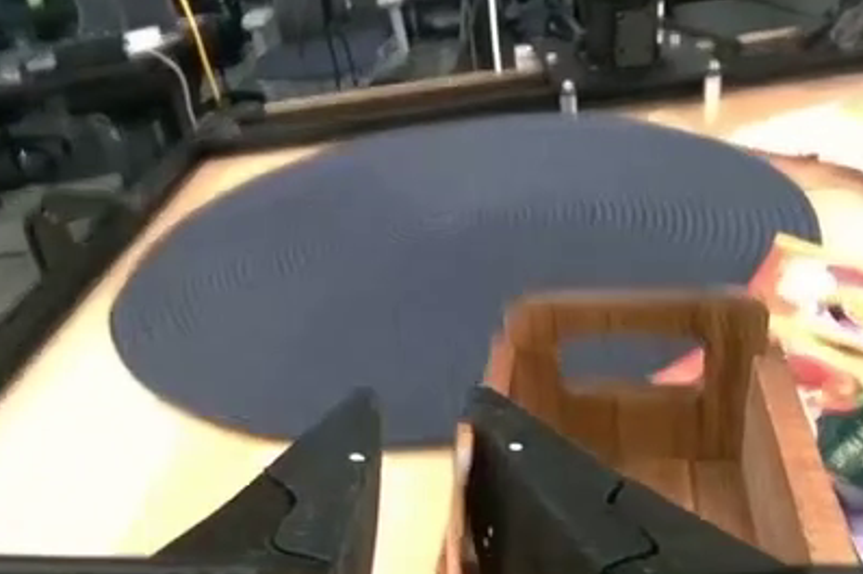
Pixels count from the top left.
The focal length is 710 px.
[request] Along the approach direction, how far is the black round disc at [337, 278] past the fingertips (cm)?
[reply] Around 25.8 centimeters forward.
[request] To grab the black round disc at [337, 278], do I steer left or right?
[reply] The black round disc at [337, 278]? left.
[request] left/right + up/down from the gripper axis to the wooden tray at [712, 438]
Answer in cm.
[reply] Shift 9.4 centimeters right and 5.6 centimeters down.
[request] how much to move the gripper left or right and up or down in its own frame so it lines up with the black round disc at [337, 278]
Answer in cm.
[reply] Move 2.3 centimeters left and 6.5 centimeters down.
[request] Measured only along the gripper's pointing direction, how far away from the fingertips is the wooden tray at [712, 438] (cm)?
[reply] Around 8.4 centimeters to go.
